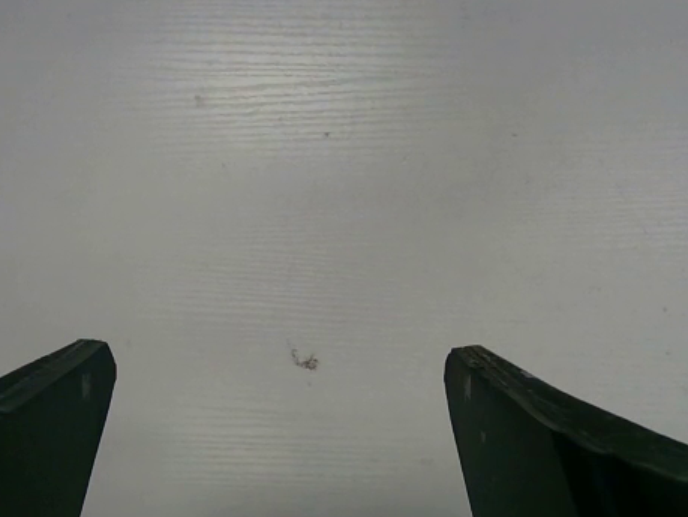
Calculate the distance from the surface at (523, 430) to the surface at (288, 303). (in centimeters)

It's about 23.5 centimeters.

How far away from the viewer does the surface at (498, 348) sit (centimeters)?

Somewhere near 32.8 centimeters.

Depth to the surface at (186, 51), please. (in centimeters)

33.1 centimeters.

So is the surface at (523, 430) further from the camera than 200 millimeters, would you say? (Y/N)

N

